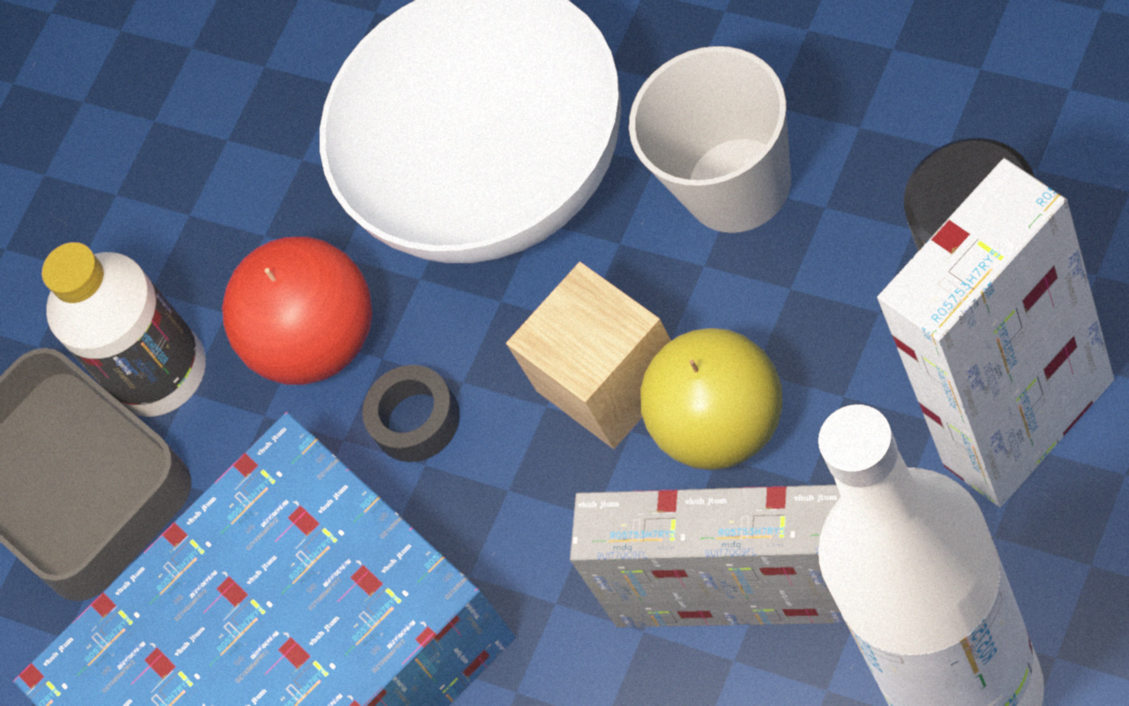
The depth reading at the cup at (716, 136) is 170 cm.
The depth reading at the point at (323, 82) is 181 cm.
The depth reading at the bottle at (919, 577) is 134 cm.
